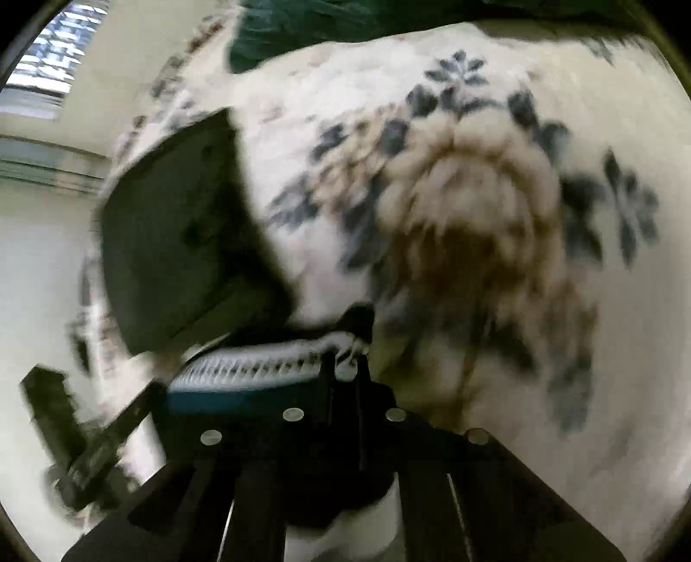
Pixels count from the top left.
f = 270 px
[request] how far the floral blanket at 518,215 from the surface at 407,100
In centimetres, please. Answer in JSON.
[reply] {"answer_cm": 10.7}
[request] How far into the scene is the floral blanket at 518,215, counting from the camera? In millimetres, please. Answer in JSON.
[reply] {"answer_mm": 109}
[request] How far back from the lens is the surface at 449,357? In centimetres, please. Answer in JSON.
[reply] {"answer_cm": 12.4}
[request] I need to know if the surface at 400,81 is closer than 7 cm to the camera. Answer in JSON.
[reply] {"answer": false}
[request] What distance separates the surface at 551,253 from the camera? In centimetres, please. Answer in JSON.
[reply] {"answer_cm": 10.1}
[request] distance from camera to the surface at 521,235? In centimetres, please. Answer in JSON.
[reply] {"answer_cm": 10.9}
